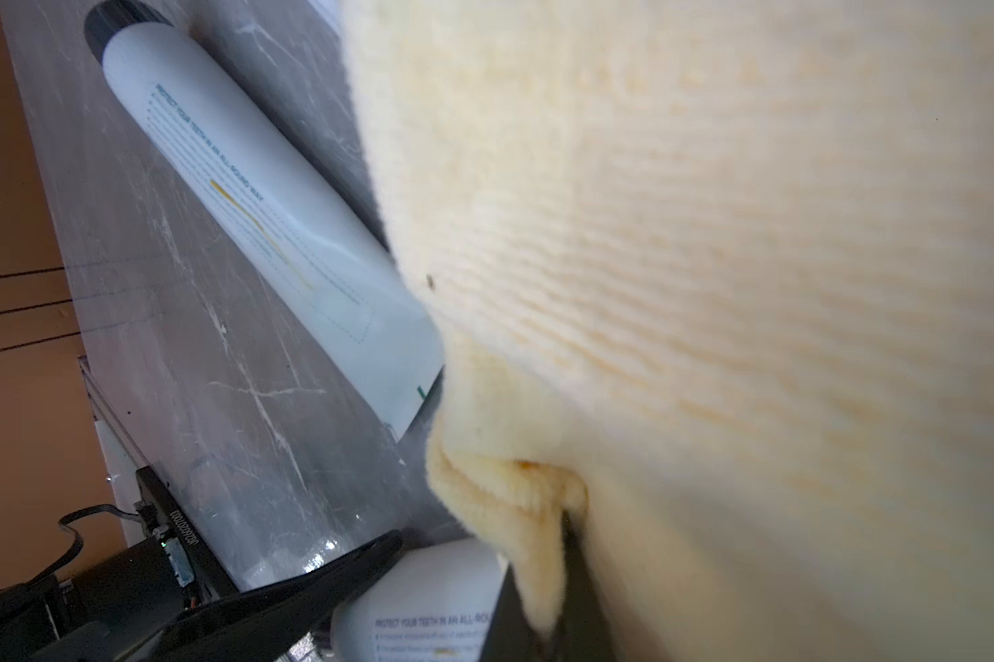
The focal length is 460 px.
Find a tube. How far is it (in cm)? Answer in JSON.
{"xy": [275, 206], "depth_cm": 13.5}
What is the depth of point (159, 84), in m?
0.146
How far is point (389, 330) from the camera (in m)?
0.132
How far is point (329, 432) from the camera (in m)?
0.182
